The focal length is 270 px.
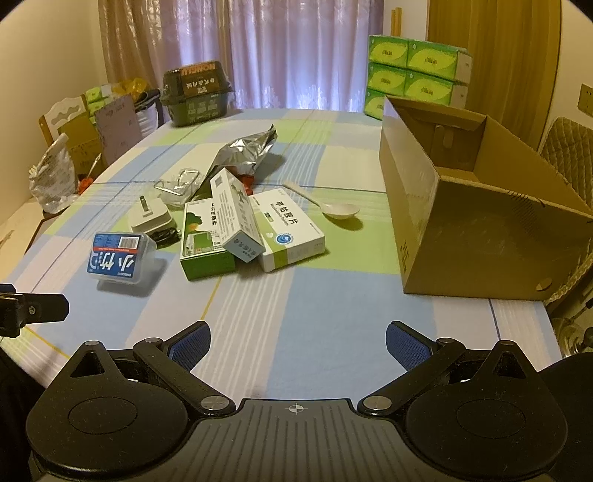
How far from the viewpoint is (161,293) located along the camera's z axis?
26.8 centimetres

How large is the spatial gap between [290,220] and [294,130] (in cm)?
38.5

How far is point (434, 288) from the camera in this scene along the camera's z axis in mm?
251

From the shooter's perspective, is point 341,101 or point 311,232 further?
point 341,101

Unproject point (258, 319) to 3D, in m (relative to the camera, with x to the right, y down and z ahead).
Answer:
(-0.033, 0.056, 0.248)

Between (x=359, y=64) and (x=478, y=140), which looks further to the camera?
(x=359, y=64)

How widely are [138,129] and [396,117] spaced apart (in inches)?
58.75

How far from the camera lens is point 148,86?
1.318 meters

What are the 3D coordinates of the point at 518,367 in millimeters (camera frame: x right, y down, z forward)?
(69, 34, 60)

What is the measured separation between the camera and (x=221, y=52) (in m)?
1.212

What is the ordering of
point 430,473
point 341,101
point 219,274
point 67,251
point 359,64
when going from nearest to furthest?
point 430,473, point 219,274, point 67,251, point 359,64, point 341,101

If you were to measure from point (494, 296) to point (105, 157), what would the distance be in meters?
1.418

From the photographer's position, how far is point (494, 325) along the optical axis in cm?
22.7

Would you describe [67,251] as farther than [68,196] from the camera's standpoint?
No

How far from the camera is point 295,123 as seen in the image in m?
0.644

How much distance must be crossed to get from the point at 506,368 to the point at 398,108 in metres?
0.470

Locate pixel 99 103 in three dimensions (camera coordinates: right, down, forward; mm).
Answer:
(-1053, -829, 1046)

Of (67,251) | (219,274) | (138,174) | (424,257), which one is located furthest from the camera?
(138,174)

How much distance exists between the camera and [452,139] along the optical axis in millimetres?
427

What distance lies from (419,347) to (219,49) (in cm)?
170.2

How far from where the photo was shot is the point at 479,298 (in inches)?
9.92

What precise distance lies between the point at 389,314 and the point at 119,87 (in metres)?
1.723

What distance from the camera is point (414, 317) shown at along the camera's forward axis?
243 mm
